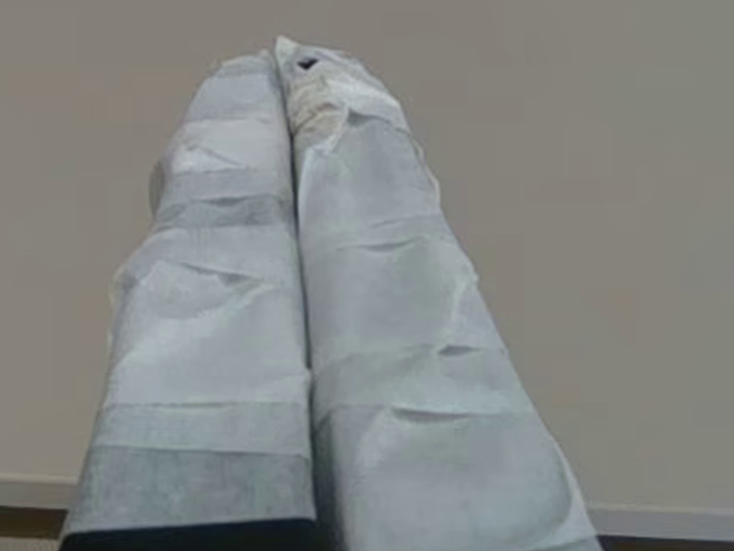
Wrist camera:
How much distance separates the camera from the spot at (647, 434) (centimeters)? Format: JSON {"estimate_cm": 24.3}
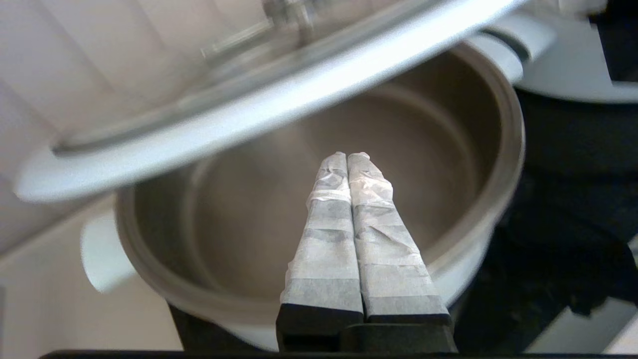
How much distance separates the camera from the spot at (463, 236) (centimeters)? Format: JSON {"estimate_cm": 17.4}
